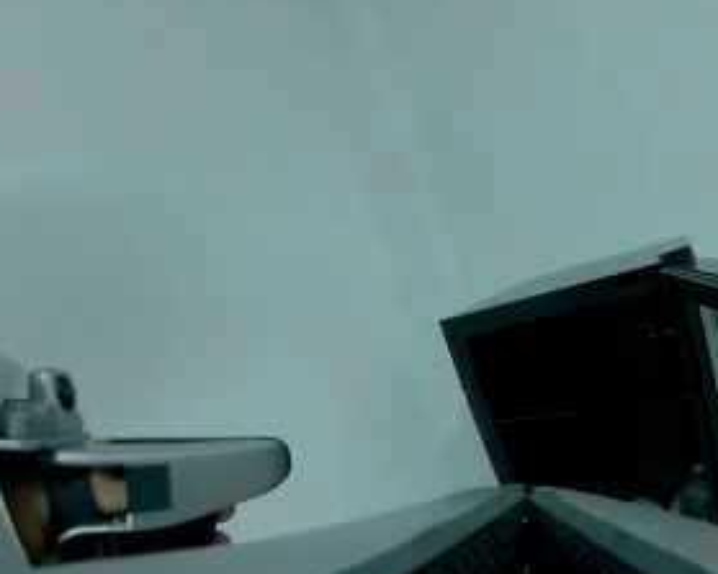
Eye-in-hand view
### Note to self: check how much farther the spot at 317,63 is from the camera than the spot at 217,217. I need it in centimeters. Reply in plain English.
Estimated 27 centimetres.

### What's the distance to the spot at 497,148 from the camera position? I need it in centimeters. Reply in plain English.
The depth is 81 centimetres.

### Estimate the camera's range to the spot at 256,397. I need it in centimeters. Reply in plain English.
It's roughly 76 centimetres from the lens.

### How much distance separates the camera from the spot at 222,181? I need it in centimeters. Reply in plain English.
The spot at 222,181 sits about 83 centimetres away.

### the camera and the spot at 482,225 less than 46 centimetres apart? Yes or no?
no

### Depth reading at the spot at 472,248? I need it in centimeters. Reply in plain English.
Estimated at 90 centimetres.

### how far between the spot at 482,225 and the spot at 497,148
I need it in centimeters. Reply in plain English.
18 centimetres or so.

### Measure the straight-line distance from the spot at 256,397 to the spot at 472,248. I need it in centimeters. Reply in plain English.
approx 57 centimetres

